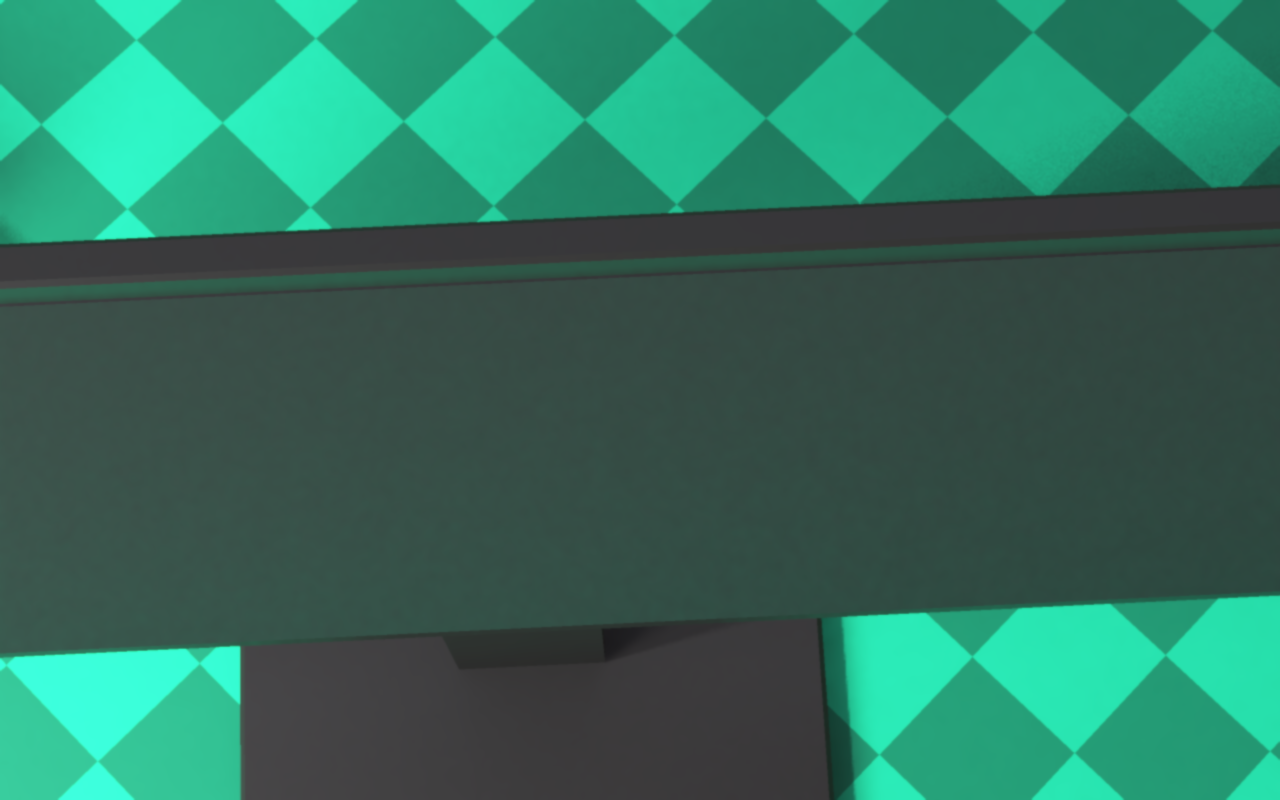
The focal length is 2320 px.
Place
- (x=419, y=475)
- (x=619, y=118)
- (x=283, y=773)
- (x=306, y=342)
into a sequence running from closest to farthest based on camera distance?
(x=306, y=342) < (x=419, y=475) < (x=283, y=773) < (x=619, y=118)

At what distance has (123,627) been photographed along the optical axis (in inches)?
27.43

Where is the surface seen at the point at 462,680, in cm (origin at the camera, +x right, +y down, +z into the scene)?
(-6.7, 10.5, 86.9)

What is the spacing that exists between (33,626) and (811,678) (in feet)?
1.005

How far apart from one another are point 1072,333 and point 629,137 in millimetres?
509

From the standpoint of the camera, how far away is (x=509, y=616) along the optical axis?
0.710 m

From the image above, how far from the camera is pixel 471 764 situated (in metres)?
0.861

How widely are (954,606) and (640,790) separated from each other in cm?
17.9

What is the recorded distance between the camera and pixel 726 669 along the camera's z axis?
0.870m

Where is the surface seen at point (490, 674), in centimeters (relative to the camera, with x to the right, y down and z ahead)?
(-5.6, 10.3, 86.9)

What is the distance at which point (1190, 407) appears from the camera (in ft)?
1.654

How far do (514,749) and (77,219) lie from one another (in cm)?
27.8

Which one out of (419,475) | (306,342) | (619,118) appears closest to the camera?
(306,342)

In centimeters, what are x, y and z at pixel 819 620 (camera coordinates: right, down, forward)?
(6.8, 8.3, 87.6)

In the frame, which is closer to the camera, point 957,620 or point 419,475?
point 419,475

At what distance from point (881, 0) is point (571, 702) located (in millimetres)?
316

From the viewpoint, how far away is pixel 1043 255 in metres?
0.400

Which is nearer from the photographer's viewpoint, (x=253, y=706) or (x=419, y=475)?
(x=419, y=475)

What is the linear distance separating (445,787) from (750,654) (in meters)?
0.124

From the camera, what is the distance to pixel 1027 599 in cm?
72.6

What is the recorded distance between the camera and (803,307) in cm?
42.0

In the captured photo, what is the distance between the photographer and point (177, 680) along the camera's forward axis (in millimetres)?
879
